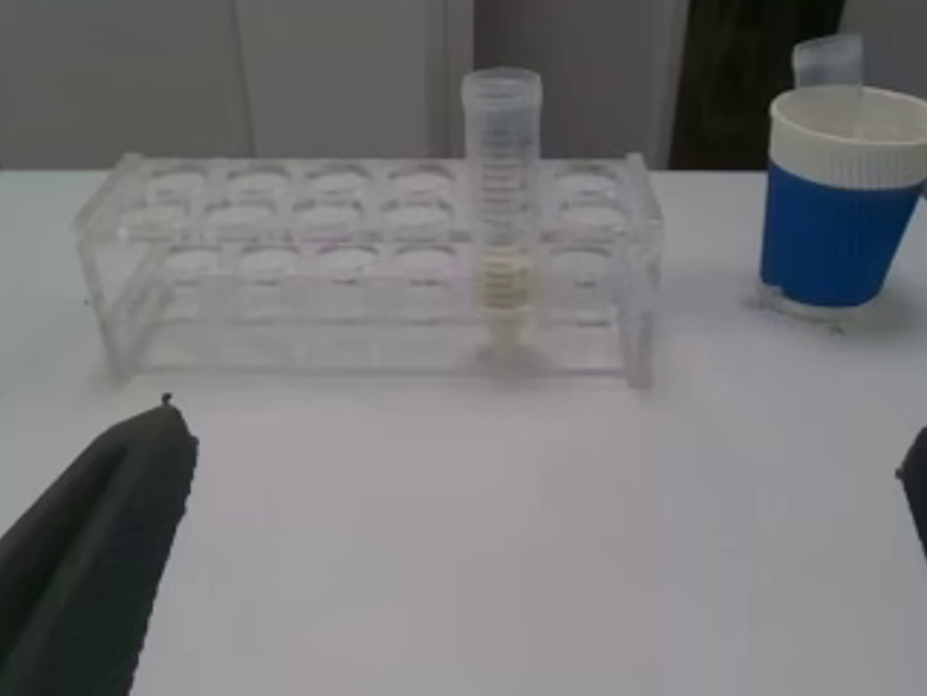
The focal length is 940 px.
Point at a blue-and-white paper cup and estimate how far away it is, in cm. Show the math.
Location: (827, 189)
Opposite edges: (848, 309), (864, 87)
Size in the image = √((864 - 848)² + (309 - 87)²) = 223 px
True size ≈ 10.3 cm
Depth = focal length · true size / size in the image = 940 · 10.3 / 223 = 43.4 cm
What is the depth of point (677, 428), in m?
0.390
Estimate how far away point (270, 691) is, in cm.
28.8
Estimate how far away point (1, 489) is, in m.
0.364
